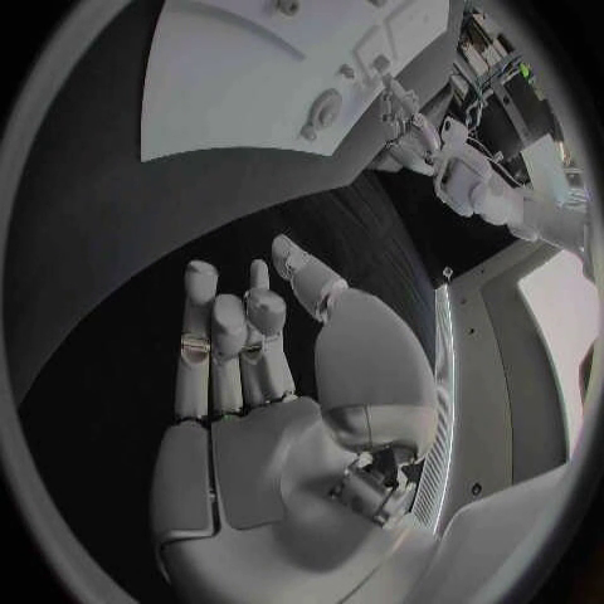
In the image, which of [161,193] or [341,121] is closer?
[161,193]

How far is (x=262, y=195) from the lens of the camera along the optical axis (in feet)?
1.06

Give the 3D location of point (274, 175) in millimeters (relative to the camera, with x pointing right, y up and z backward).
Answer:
(-43, 196, -296)

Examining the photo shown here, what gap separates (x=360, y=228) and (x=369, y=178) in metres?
1.11

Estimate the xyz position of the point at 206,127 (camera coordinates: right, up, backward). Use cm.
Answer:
(-8.9, 13.8, -12.0)

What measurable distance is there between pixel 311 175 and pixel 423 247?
3.20m

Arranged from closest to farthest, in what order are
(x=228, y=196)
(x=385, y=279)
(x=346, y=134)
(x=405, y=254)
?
(x=228, y=196) < (x=346, y=134) < (x=385, y=279) < (x=405, y=254)

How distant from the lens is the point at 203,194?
0.649 ft

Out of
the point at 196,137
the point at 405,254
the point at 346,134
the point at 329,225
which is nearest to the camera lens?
the point at 196,137

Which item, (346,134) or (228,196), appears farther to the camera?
(346,134)

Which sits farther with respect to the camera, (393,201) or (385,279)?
(393,201)

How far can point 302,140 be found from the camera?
24.5 cm

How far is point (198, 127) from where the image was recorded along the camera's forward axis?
11.3 cm

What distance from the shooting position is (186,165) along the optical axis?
143 mm

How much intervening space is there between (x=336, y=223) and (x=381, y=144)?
842 millimetres

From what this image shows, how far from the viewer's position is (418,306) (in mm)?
2037

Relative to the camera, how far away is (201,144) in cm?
13.1

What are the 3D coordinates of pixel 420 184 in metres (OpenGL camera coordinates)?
(2.076, 1.558, -2.124)

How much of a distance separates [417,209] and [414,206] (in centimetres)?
5.9

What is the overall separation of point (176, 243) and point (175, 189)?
0.303 feet

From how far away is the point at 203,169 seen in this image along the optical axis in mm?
165

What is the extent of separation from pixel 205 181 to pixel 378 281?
63.97 inches

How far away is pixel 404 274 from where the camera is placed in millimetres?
1955
